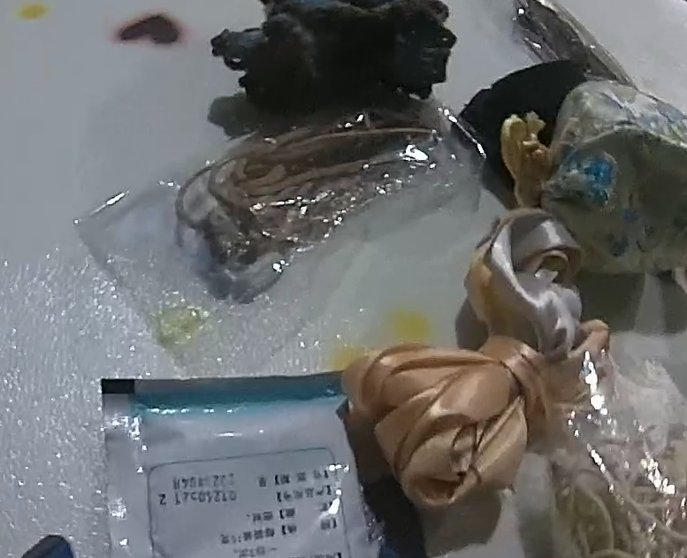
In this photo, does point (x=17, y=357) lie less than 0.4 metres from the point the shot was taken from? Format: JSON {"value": true}
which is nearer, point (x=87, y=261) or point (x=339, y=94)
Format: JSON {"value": "point (x=87, y=261)"}
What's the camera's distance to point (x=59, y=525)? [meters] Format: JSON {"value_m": 0.149}
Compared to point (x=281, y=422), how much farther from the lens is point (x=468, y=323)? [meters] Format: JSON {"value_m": 0.048}
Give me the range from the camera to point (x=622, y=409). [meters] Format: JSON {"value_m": 0.176}
